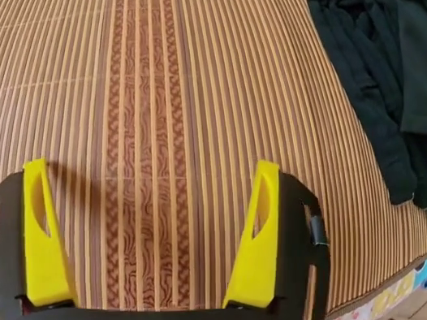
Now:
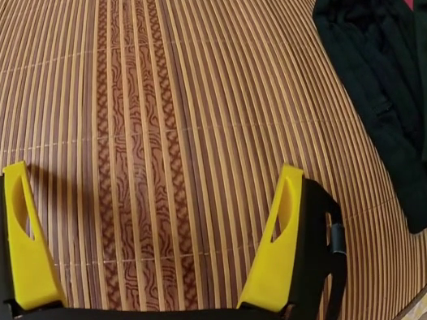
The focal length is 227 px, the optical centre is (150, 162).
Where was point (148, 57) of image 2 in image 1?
[159, 23]
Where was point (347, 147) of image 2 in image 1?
[328, 119]
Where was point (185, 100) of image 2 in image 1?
[187, 60]
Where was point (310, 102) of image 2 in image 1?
[297, 77]
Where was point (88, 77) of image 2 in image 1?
[105, 35]
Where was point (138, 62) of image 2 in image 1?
[149, 27]
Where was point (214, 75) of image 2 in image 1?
[214, 44]
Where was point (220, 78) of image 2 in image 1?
[219, 46]
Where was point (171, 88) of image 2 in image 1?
[176, 50]
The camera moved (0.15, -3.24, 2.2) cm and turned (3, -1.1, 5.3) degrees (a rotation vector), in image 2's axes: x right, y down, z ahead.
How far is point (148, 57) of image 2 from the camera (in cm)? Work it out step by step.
Match in image 1: (159, 23)
Lens distortion: too large to triangulate
Estimated depth ≈ 16.2 cm
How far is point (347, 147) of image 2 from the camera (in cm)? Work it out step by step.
Match in image 1: (328, 119)
Lens distortion: too large to triangulate
Estimated depth ≈ 14.2 cm
